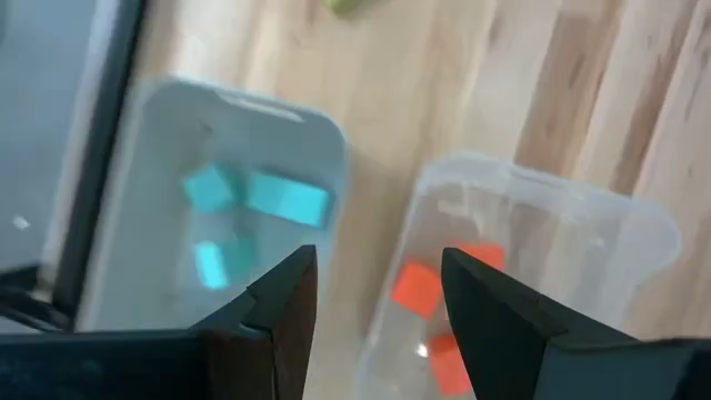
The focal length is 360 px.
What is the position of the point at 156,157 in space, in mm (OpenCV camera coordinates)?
(-139, -32, 247)

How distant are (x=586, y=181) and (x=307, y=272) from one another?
0.26 meters

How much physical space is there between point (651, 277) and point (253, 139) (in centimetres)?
31.9

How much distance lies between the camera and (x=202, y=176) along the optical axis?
26.7 centimetres

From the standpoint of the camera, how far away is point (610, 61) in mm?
261

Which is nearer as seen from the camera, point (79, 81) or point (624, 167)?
point (624, 167)

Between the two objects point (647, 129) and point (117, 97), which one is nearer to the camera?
point (647, 129)

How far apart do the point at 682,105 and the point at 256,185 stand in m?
0.32

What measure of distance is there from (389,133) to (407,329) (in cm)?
15.5

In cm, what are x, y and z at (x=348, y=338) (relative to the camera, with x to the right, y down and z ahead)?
(-0.8, 11.0, 29.2)

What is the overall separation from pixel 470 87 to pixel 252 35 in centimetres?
18.1

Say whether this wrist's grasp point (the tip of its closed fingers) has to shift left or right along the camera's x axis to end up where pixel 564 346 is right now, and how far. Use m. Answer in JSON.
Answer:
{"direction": "right", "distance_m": 0.022}

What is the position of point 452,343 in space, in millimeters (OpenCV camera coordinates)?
(66, 98, 249)

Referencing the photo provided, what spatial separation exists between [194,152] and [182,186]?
0.092 ft

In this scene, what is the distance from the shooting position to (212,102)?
24.2 cm

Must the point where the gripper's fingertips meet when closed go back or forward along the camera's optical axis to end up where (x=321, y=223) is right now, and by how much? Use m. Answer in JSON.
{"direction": "forward", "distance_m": 0.168}

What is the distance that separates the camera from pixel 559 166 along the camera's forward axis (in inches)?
10.54

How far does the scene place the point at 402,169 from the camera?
0.927 feet

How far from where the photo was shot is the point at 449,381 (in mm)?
246

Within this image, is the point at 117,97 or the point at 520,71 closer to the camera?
the point at 520,71

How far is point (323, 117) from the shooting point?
0.21 meters

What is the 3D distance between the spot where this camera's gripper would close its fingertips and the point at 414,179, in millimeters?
179

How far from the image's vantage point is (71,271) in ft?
1.02

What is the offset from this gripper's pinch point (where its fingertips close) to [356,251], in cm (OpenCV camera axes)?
(-1.2, 2.0, 17.9)

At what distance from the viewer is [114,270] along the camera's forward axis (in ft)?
0.79
